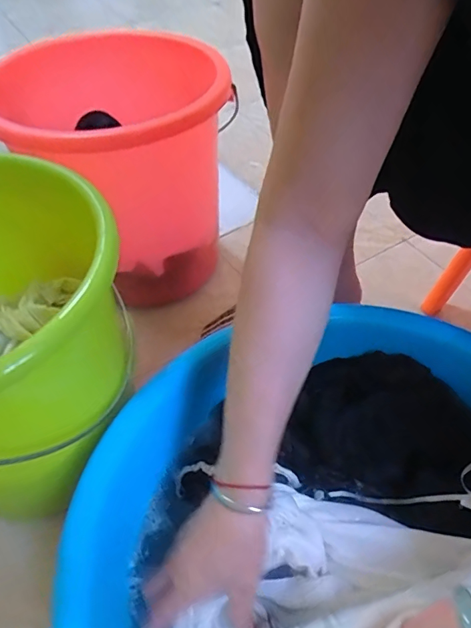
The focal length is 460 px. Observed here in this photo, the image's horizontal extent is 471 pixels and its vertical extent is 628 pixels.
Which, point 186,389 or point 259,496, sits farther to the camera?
point 186,389

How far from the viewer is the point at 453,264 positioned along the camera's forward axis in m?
0.676

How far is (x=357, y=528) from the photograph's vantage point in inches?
16.17

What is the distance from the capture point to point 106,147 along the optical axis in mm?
523

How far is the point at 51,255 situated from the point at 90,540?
1.043 feet

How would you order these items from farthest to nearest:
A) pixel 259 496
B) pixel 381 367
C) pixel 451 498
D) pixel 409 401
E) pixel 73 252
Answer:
1. pixel 73 252
2. pixel 381 367
3. pixel 409 401
4. pixel 451 498
5. pixel 259 496

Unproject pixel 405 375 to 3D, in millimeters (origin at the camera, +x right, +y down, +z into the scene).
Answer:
(185, 68, 482)

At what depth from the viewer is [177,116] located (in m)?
0.537

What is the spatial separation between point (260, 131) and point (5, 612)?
103.5cm

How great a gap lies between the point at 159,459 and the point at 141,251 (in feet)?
0.993

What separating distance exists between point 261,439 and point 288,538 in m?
0.107

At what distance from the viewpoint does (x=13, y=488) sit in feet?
1.466

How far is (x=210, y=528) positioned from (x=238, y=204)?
2.384 ft

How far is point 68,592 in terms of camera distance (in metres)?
0.362

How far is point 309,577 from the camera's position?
1.310 ft

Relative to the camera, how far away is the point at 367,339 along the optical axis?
1.698 feet

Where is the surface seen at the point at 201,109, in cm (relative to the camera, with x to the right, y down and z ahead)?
(-3.7, -23.1, 55.3)

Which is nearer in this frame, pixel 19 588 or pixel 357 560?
pixel 357 560

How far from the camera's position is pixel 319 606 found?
38.7cm

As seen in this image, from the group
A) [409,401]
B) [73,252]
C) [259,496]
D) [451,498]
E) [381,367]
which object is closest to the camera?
[259,496]

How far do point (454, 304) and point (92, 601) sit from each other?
26.31 inches

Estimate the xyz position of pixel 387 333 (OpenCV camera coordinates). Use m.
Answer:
(0.176, 0.023, 0.516)
